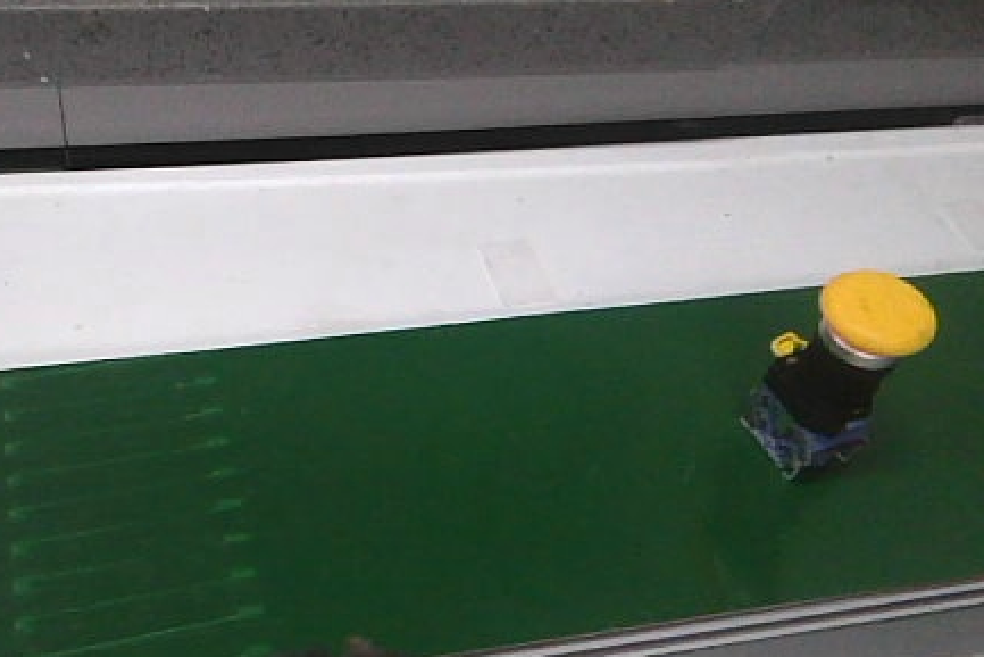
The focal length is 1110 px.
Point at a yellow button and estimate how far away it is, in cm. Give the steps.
Position in the image: (873, 308)
Edges: (823, 313), (935, 313)
Size in the image = 935 - 823 = 112 px
True size ≈ 3.7 cm
Distance from the camera = focal length · true size / size in the image = 1110 · 3.7 / 112 = 36.7 cm
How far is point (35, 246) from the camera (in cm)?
55.8
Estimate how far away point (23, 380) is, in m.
0.42
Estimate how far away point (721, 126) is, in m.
0.66
